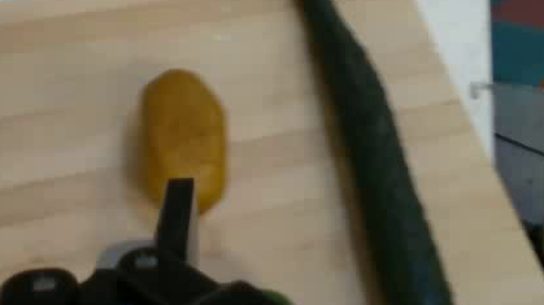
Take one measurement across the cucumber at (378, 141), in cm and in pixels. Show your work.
True size ≈ 3.6 cm
Endpoints: (344, 151), (399, 136)
Size in pixels = √((399 - 344)² + (151 - 136)²) = 57 px
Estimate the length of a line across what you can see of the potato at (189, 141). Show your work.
True size ≈ 5.2 cm
Endpoints: (138, 141), (227, 141)
Size in pixels = 227 - 138 = 89 px
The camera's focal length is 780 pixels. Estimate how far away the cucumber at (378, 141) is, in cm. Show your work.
Distance from the camera = focal length × true size / size in pixels = 780 × 3.6 / 57 = 49.3 cm
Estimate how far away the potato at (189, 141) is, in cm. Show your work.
Distance from the camera = focal length × true size / size in pixels = 780 × 5.2 / 89 = 45.6 cm
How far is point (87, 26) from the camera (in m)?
0.547
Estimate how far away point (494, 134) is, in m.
1.205
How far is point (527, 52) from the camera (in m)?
1.162
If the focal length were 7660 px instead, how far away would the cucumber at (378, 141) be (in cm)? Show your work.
Distance from the camera = focal length × true size / size in pixels = 7660 × 3.6 / 57 = 483.8 cm
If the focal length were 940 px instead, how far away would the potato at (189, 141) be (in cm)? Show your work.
Distance from the camera = focal length × true size / size in pixels = 940 × 5.2 / 89 = 54.9 cm
